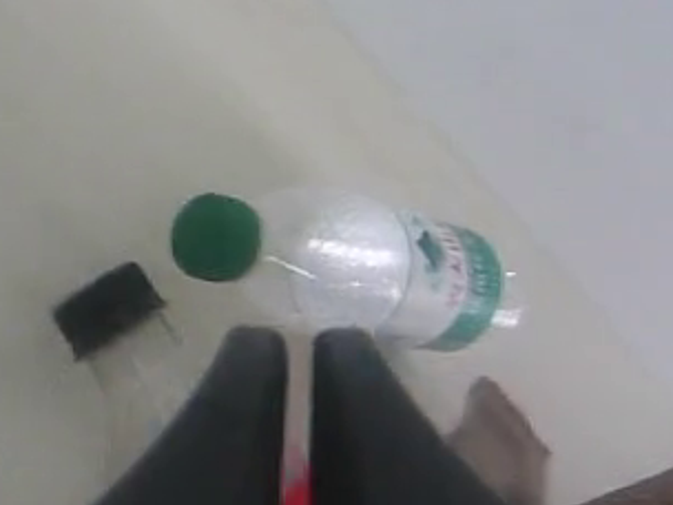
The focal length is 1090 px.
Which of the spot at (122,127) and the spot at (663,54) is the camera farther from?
the spot at (663,54)
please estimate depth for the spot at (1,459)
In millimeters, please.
305 mm
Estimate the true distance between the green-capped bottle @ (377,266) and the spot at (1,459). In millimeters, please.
141 mm
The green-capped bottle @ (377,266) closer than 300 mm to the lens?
no
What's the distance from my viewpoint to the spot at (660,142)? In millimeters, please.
607 mm
